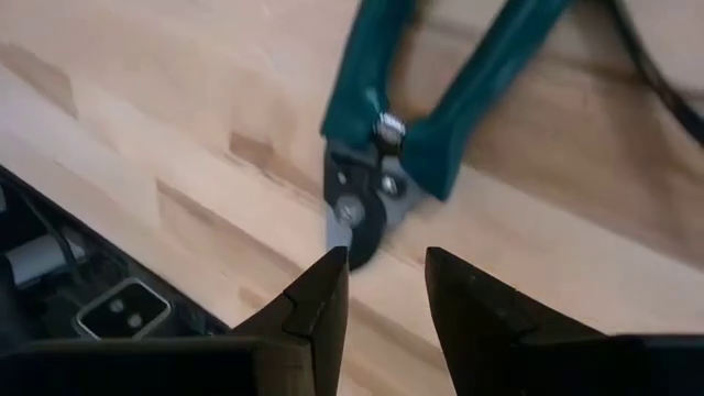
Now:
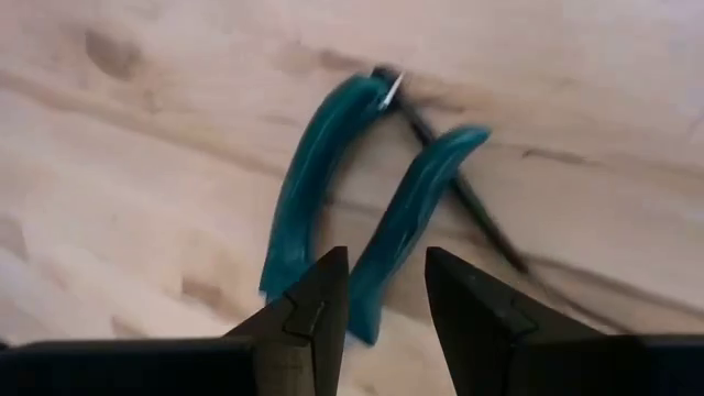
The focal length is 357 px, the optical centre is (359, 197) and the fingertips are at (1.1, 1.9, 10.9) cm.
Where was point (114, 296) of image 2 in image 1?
[161, 156]
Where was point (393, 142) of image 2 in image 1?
out of view
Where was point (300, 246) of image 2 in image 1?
[371, 87]
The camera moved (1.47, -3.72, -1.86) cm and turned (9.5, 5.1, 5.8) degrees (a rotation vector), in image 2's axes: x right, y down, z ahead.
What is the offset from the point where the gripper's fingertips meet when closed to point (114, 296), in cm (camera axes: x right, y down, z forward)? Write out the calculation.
Same point in image 1: (161, 156)
Lens distortion: small
Corrected for the turn = (161, 156) rotated by (-9.5, -5.1, -5.8) degrees = (117, 238)
Disparity in y = 238 - 296 = -58 px
Pixels from centre = 238 - 197 = 41 px
Depth = (focal length * move down - pixels from centre * move ahead) / disparity = (357 * (-3.72) - 41 * (-1.86)) / (-58) = (-1328.04 - (-76.26)) / (-58) = -1251.78 / (-58) = 21.6 cm
Right of the camera ~ -15.0 cm
Down from the camera ~ 6.0 cm
From the fingertips = (right, down, depth) - fingertips = (-15.0, 6.0, 21.6) - (1.1, 1.9, 10.9) = (-16.1, 4.1, 10.7) cm
Would closing now pinch that exact spot? no
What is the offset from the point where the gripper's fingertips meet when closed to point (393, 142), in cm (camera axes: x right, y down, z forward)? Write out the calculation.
Same point in image 1: out of view, so can't triangulate
Estimated depth ~ 11.9 cm
Right of the camera = (x - centre x) * depth / focal length = (393 - 359) * 11.9 / 357 = 1.1 cm
Down from the camera = (y - centre y) * depth / focal length = (142 - 197) * 11.9 / 357 = -1.8 cm
From the fingertips = (right, down, depth) - fingertips = (1.1, -1.8, 11.9) - (1.1, 1.9, 10.9) = (0.0, -3.7, 1.0) cm
Would closing now pinch that exact spot? no
